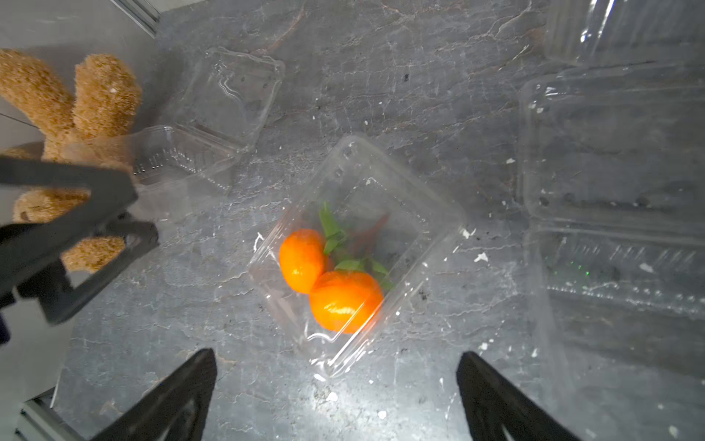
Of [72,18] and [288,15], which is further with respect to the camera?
[72,18]

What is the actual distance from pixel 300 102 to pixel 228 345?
302 mm

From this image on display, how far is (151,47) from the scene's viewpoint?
1.537 ft

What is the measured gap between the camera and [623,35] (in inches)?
8.66

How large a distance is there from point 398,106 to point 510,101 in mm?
109

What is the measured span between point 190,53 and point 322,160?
330 millimetres

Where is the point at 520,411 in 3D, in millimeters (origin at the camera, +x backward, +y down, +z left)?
(-68, 49, -50)

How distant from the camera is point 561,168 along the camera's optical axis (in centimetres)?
22.0

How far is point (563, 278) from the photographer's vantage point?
0.207 metres

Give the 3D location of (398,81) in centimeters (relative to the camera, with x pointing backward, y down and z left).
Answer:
(-28.6, -15.1, -6.8)

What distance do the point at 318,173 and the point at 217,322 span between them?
8.51 inches

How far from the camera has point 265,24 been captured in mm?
374

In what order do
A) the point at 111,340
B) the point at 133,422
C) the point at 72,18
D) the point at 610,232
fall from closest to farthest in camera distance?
the point at 133,422, the point at 610,232, the point at 111,340, the point at 72,18

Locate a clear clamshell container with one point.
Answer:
(382, 191)

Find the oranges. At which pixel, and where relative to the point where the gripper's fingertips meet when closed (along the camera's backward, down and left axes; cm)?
(344,299), offset (-10.2, 0.7, -0.4)

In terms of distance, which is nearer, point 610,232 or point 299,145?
point 610,232

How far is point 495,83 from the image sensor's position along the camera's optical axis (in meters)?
0.250

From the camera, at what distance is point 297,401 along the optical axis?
263 millimetres

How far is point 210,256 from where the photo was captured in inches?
13.20
